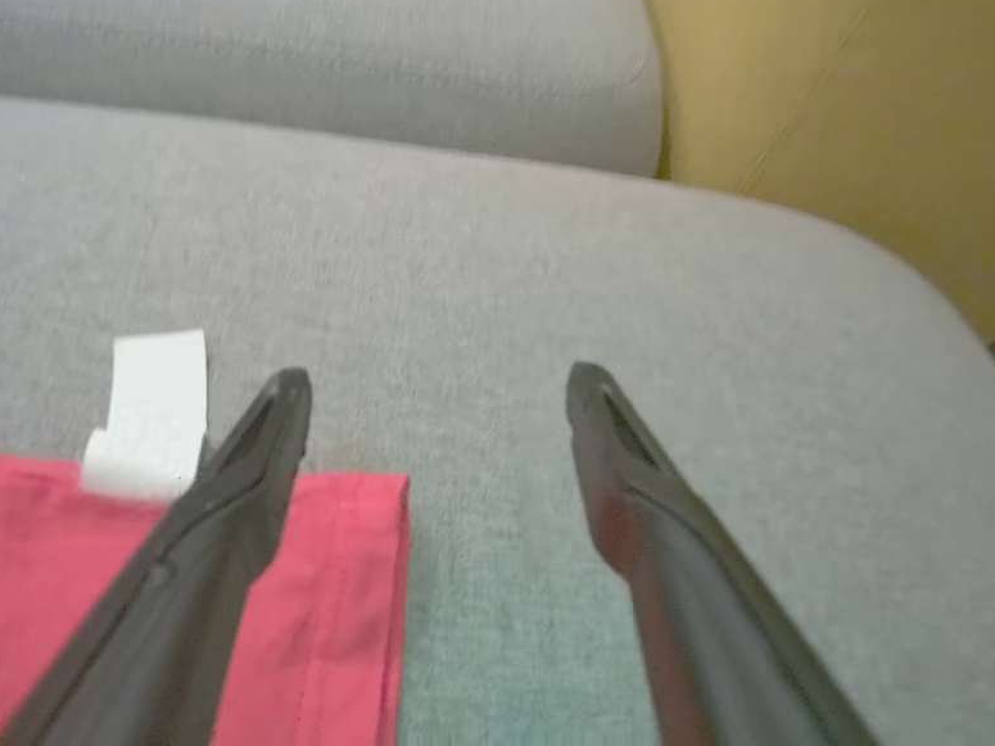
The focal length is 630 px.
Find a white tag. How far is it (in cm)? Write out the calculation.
Position in the image: (150, 411)
Opposite edges: (109, 401), (207, 427)
Size in pixels = √((207 − 109)² + (427 − 401)²) = 101 px
True size ≈ 2.8 cm
Distance = focal length × true size / size in pixels = 630 × 2.8 / 101 = 17.5 cm
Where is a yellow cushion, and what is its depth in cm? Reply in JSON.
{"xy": [890, 16], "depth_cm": 30.2}
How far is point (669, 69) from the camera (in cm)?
44.9
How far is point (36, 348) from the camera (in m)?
0.180
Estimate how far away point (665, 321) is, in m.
0.234
